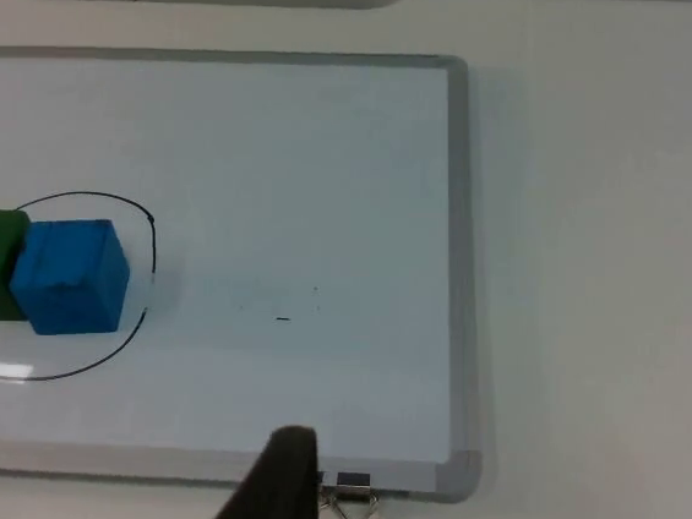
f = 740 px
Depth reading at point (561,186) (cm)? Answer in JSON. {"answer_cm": 53.0}
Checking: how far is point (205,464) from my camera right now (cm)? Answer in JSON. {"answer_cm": 39.9}
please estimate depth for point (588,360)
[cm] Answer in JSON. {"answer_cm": 43.6}
